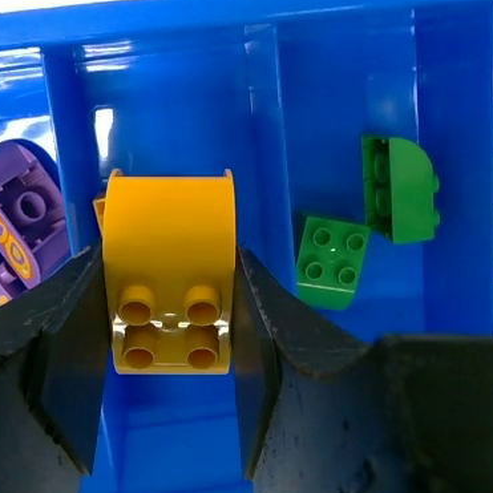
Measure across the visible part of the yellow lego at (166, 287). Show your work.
Actual span ≈ 5.2 cm
Endpoints: (166, 177), (166, 372)
Apparent span = 372 - 177 = 195 px
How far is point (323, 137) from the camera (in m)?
0.248
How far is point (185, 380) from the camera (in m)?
0.265
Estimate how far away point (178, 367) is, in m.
0.137
